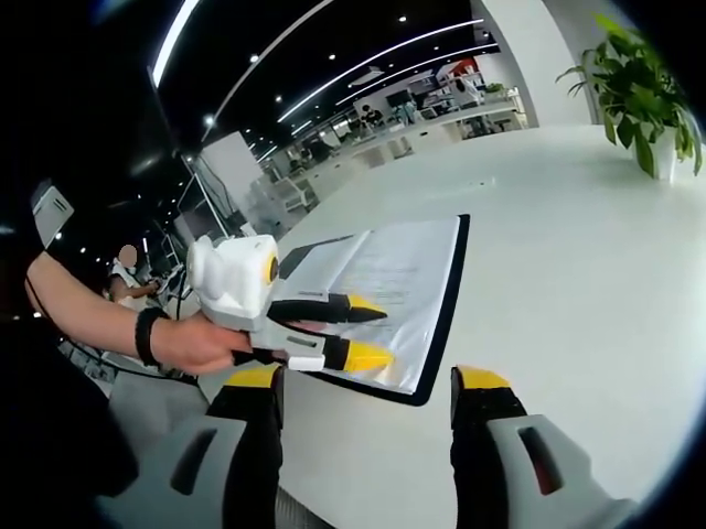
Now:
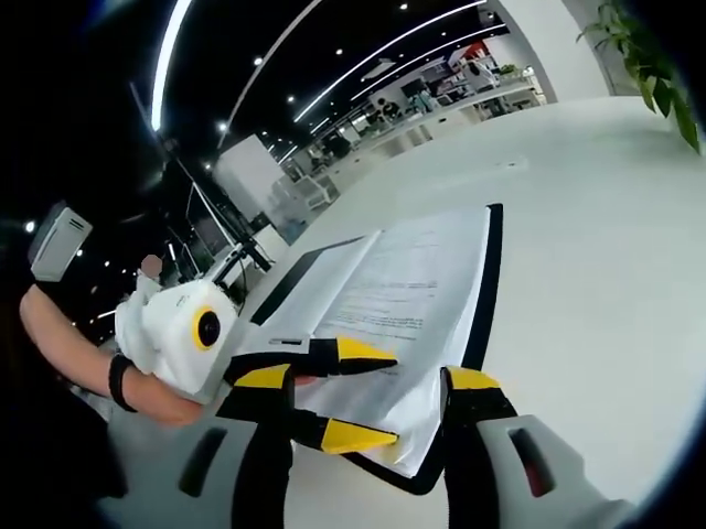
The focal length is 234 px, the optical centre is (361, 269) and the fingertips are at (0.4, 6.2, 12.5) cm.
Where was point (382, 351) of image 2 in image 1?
[380, 309]
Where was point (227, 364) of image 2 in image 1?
[269, 305]
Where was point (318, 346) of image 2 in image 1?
[334, 298]
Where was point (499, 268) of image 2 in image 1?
[463, 263]
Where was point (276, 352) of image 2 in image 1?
[304, 300]
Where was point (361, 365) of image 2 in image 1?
[363, 314]
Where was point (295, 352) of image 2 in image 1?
[318, 300]
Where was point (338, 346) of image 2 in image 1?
[349, 299]
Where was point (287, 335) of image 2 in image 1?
[310, 290]
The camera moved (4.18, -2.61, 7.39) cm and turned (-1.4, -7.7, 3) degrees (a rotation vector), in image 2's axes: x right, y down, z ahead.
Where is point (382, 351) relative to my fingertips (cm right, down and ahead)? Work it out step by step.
Same point in image 1: (380, 309)
Lens distortion: small
Corrected for the turn = (380, 309) rotated by (1.4, 7.7, -3) degrees = (414, 302)
Shift in y = 302 - 351 = -49 px
Pixels from centre = 302 - 269 = 33 px
Depth = (focal length × move down - pixels from centre × move ahead) / shift = (234 × (-2.61) - 33 × 7.39) / (-49) = (-610.74 - 243.87) / (-49) = -854.61 / (-49) = 17.4 cm
Right of the camera ≈ 1.6 cm
Down from the camera ≈ 6.4 cm
Offset = (right, down, depth) - fingertips = (1.6, 6.4, 17.4) - (0.4, 6.2, 12.5) = (1.2, 0.2, 4.9) cm
If I closed now, would that point be between the fingertips? no
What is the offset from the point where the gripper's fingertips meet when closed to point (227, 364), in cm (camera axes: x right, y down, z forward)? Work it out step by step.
Same point in image 1: (269, 305)
Lens distortion: too large to triangulate
Estimated depth ≈ 13.7 cm
Right of the camera ≈ -9.6 cm
Down from the camera ≈ 6.8 cm
Offset = (right, down, depth) - fingertips = (-9.6, 6.8, 13.7) - (0.4, 6.2, 12.5) = (-10.0, 0.6, 1.2) cm
If I closed now, would that point be between the fingertips? no
